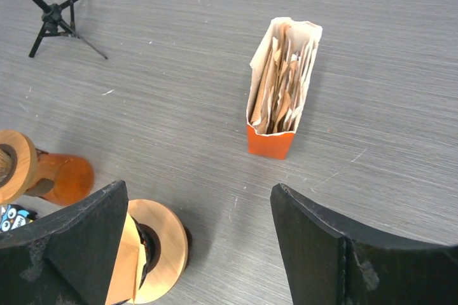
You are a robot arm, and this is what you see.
Measure the sideways offset of the round wooden disc seen at column 2, row 195 from the jaws. -> 24.8cm left
what's the forward distance to the round wooden disc seen at column 2, row 195 from the fingertips along the gripper's axis -> 9.9cm
